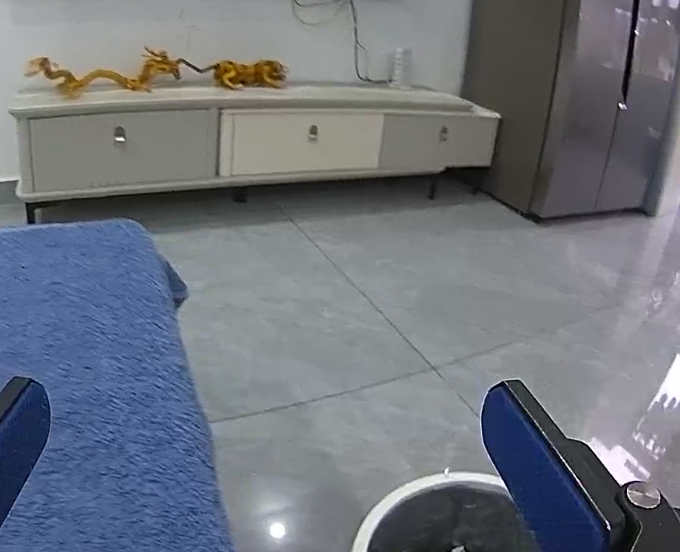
Prompt: From where this photo was taken, how far away is the steel fridge @ (588, 21)?
Response: It's roughly 159 cm from the lens.

Prompt: From where this photo was taken, how far away is pixel (78, 99)?
Response: It's roughly 128 cm from the lens.

Prompt: From where this photo was taken, how far away is the low TV cabinet @ (257, 145)?
Response: It's roughly 159 cm from the lens.

Prompt: From where this photo was taken, how far away is pixel (372, 314)?
Response: It's roughly 127 cm from the lens.

Prompt: From where this photo was taken, how far away is pixel (659, 466)?
Response: It's roughly 87 cm from the lens.

Prompt: From where this photo was taken, how far away is pixel (121, 362)?
Response: It's roughly 32 cm from the lens.

